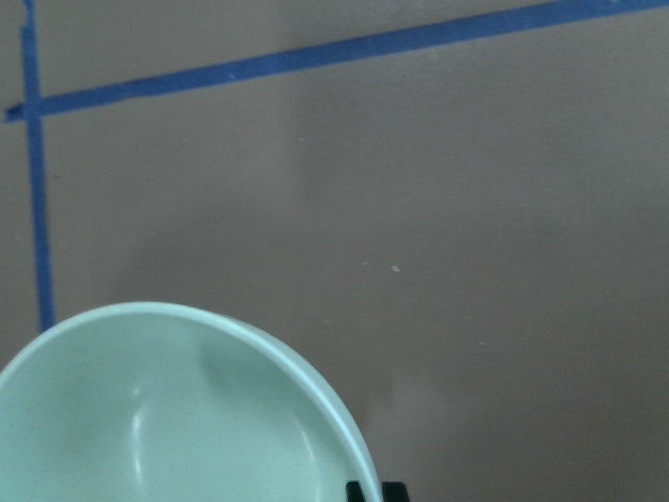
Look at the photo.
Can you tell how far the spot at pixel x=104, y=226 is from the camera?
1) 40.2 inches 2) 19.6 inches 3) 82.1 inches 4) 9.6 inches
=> 4
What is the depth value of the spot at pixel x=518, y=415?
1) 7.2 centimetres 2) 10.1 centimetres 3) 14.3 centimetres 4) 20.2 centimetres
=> 4
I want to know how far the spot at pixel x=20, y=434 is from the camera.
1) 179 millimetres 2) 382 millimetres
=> 1
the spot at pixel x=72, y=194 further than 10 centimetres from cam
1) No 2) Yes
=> 2
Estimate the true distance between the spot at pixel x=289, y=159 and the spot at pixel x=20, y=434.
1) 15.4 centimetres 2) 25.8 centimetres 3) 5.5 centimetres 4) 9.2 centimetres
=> 1
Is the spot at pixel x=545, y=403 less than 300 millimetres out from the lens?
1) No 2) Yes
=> 2
